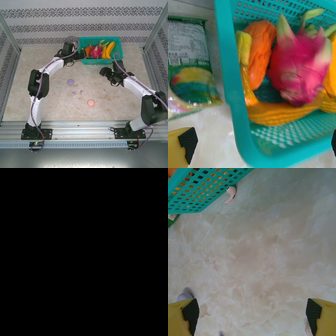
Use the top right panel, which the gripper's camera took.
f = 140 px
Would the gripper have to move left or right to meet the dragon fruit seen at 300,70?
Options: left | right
right

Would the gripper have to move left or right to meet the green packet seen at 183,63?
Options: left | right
left

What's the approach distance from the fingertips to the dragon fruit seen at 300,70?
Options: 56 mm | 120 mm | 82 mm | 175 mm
120 mm

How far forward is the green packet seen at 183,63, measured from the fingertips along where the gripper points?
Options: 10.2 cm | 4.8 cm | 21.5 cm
10.2 cm

